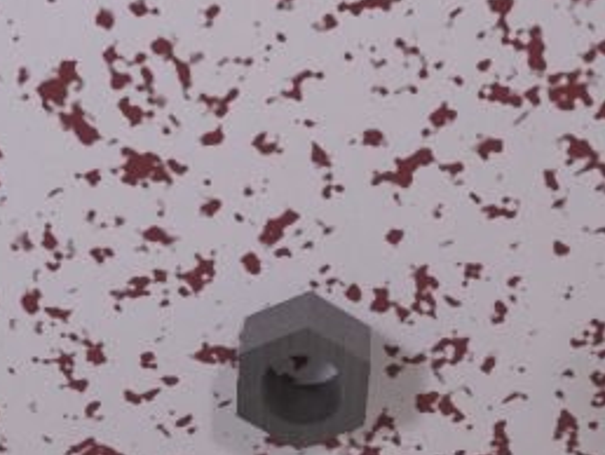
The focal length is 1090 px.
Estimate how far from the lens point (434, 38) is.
Maybe 24.4 centimetres.

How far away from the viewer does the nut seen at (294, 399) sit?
28.2 centimetres or so.

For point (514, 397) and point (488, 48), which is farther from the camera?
Point (514, 397), it's more distant.

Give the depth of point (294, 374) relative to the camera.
The depth is 28.7 centimetres.

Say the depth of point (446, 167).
Depth: 25.8 centimetres.

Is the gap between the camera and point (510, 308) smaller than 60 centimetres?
Yes.

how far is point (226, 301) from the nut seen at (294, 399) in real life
My estimate is 3.1 centimetres.

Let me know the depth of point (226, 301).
Somewhere near 27.8 centimetres.

